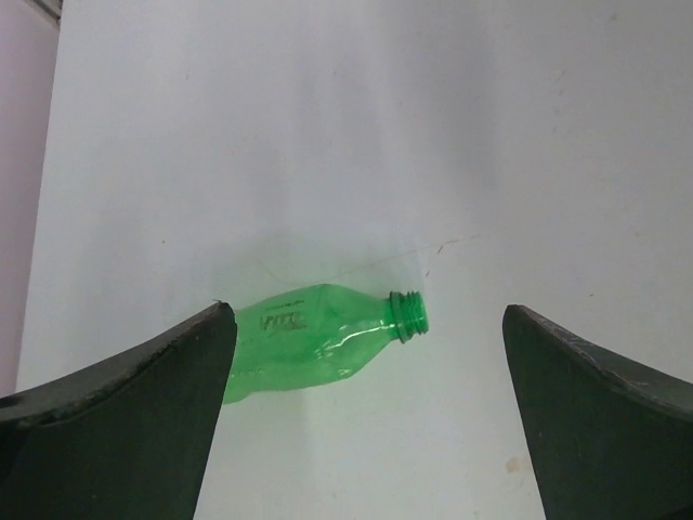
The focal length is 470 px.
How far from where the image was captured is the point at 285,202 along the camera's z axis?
0.369 metres

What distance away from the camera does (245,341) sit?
0.911ft

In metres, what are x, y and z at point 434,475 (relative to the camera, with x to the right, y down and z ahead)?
(0.054, 0.130, 0.277)

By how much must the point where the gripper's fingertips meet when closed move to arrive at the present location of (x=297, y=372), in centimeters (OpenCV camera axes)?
(-3.4, 4.8, 12.6)

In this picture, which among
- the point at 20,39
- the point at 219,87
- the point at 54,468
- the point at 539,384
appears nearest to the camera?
the point at 54,468

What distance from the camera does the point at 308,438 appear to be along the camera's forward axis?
0.309 metres

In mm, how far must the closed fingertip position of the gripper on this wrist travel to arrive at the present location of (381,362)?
167

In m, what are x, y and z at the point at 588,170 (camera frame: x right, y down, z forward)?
(0.162, -0.060, 0.301)

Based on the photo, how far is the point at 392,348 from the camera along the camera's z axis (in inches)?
12.13

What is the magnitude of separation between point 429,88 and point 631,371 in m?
0.311

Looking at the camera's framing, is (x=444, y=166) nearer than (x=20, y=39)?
Yes

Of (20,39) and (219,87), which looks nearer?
(219,87)

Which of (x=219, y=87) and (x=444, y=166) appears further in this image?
(x=219, y=87)

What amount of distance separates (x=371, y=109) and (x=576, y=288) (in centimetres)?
20.4

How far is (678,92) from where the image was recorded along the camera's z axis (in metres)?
0.297

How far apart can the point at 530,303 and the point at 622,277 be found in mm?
57

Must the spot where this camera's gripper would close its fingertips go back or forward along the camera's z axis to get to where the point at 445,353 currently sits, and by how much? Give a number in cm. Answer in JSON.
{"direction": "forward", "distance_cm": 14.7}

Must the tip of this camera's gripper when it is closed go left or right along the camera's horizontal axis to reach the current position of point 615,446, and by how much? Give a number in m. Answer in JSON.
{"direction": "right", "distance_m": 0.043}

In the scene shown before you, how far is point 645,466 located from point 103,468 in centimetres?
9.3

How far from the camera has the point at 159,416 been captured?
4.26 inches

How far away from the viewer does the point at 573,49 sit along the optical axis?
1.085 ft

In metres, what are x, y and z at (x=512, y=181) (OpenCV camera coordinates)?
(0.115, -0.054, 0.315)

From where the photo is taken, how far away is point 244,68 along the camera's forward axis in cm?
42.7

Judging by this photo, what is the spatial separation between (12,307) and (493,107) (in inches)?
18.29

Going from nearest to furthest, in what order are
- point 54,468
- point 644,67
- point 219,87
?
point 54,468, point 644,67, point 219,87

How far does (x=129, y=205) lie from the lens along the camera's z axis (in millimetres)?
420

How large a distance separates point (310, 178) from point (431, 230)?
0.353ft
